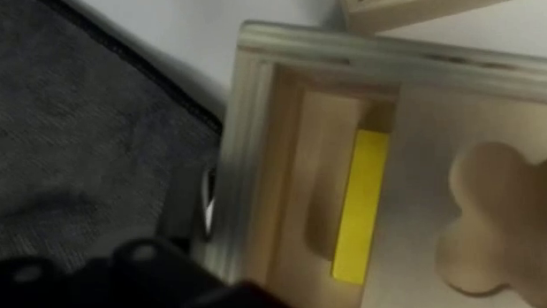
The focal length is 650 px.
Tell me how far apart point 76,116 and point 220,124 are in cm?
7.4

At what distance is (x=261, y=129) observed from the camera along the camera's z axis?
0.542 feet

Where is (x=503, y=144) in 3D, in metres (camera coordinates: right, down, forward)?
(0.056, -0.002, 0.162)

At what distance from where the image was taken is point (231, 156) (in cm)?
16.7

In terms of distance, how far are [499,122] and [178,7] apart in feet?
0.602

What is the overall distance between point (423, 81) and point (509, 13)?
149 millimetres

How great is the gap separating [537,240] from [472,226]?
1.6 cm

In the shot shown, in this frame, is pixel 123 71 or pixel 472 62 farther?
pixel 123 71

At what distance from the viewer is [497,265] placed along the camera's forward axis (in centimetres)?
16.8

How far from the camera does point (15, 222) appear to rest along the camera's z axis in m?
0.287

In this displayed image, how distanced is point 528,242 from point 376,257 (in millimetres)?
38

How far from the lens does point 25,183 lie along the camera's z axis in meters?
0.306

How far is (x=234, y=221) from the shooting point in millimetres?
168

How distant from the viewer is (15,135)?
306 millimetres

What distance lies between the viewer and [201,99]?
30.2cm

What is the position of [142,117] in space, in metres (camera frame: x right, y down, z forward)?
(-0.059, -0.017, 0.291)

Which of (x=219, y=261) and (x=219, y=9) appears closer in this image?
(x=219, y=261)

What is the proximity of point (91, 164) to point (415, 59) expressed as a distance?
0.618 feet

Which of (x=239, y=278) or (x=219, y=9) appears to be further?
(x=219, y=9)

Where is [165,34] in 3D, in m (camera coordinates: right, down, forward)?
(-0.051, -0.056, 0.302)

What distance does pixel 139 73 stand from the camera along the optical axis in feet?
0.961
